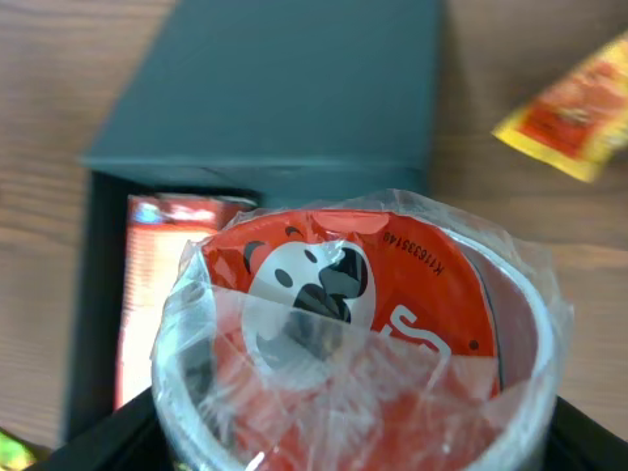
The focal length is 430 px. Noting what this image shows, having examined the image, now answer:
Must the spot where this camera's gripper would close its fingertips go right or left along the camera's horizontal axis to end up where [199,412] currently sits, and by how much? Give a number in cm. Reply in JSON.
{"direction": "left", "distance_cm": 2.2}

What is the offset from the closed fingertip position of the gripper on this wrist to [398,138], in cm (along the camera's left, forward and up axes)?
(-3.6, 11.2, 8.3)

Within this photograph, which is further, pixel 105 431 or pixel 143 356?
pixel 143 356

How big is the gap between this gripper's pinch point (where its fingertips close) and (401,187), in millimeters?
156

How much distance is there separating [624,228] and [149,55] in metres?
0.321

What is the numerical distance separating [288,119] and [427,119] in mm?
75

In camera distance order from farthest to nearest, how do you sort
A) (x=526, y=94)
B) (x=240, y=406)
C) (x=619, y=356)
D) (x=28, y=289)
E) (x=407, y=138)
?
(x=28, y=289) > (x=526, y=94) > (x=619, y=356) > (x=407, y=138) > (x=240, y=406)

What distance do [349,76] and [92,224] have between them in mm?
175

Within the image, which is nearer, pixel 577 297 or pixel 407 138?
pixel 407 138

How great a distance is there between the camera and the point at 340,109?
0.227 metres

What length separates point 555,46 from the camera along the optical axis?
25.7 centimetres

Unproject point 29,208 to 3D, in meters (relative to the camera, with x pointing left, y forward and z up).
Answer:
(0.237, 0.367, 0.022)

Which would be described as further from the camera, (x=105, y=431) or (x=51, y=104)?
(x=51, y=104)

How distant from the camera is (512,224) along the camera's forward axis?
258mm

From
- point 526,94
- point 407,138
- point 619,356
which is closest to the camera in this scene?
point 407,138

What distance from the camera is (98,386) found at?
10.72 inches

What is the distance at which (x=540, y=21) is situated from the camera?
0.260 metres

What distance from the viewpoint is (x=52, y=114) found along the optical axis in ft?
1.202

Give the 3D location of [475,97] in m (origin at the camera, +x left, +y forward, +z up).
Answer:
(-0.106, 0.269, 0.090)

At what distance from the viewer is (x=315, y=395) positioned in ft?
0.209

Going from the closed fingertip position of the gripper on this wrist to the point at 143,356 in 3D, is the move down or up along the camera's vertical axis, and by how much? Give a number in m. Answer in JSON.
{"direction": "down", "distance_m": 0.041}

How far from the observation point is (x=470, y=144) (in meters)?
0.268

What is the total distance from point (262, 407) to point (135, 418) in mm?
22

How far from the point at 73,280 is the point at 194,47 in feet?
0.675

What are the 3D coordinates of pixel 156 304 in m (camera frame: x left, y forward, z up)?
(0.098, 0.271, -0.043)

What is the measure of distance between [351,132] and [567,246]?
0.493ft

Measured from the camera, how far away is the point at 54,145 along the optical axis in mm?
364
